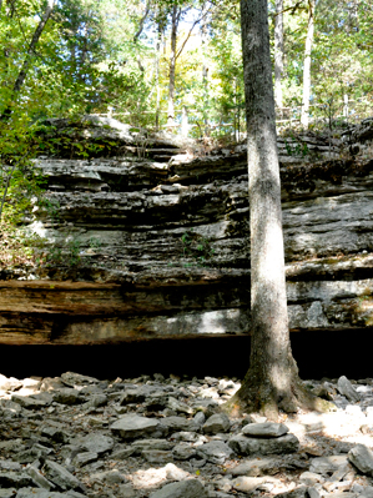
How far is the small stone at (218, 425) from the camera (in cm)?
544.9
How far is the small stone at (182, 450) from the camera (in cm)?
468.4
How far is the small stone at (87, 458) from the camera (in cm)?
451.6
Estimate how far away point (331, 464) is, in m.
4.277
